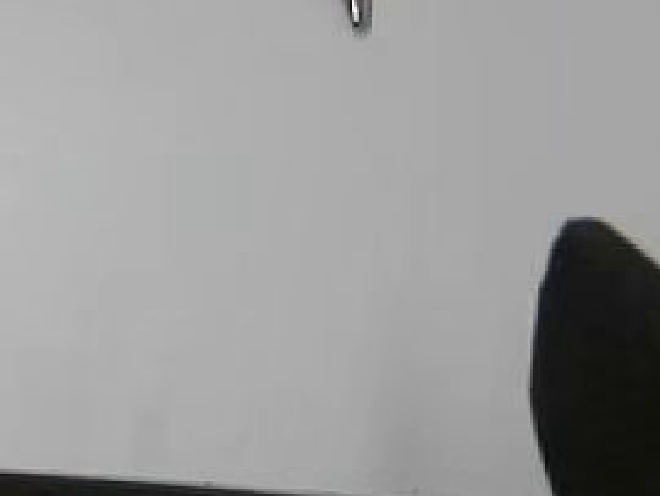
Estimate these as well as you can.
Q: Taking 0.19 m as the threshold, is the point at (211,69) beyond it from the camera? Write 1 for yes and 0 for no.
A: 1
Q: How far away does the point at (152,94) sit from the point where this was shot?
A: 0.346 m.
Q: How far does the camera sit from the point at (287,343)?
A: 0.328 m.
Q: How far does the point at (96,279) lie from the point of view of this shot?
A: 0.330 m.
Q: In this picture, how far from the camera is the point at (138,204)?
A: 0.336 m.
